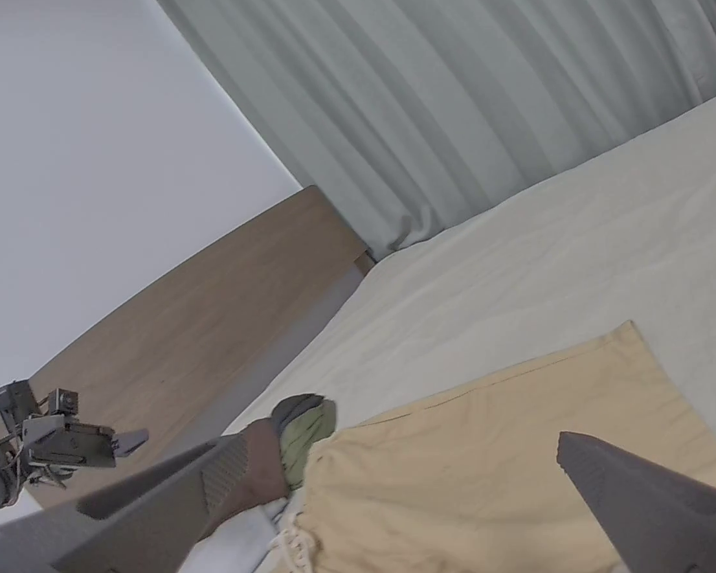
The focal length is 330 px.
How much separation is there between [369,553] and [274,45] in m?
1.559

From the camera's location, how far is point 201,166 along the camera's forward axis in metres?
1.285

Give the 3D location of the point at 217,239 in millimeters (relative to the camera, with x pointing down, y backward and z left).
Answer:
(-176, -1254, 543)

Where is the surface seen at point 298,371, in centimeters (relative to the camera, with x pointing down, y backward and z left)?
(24.4, -96.1, 17.5)

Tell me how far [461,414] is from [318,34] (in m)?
1.307

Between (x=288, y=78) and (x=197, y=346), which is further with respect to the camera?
(x=288, y=78)

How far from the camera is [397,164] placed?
4.110ft

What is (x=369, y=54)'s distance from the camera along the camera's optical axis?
1033mm

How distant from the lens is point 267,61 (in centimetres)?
121.5

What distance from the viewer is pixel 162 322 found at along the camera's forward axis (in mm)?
991

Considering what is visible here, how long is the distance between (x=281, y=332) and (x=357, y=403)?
2.180ft

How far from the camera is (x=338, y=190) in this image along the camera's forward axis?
140.1 centimetres

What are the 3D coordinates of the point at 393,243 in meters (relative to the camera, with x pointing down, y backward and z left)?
(-0.184, -1.418, -0.148)

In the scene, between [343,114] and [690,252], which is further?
[343,114]

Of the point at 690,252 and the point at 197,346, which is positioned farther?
the point at 197,346

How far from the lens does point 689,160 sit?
42.0 cm

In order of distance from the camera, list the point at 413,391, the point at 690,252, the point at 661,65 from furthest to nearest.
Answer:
1. the point at 661,65
2. the point at 413,391
3. the point at 690,252

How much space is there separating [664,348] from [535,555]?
0.228 m

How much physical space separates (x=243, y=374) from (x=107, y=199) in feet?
2.586

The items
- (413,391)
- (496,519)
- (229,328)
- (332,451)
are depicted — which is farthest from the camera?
(229,328)

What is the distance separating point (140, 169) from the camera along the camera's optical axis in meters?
1.138

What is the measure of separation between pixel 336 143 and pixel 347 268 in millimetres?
524

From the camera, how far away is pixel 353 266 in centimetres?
147.5
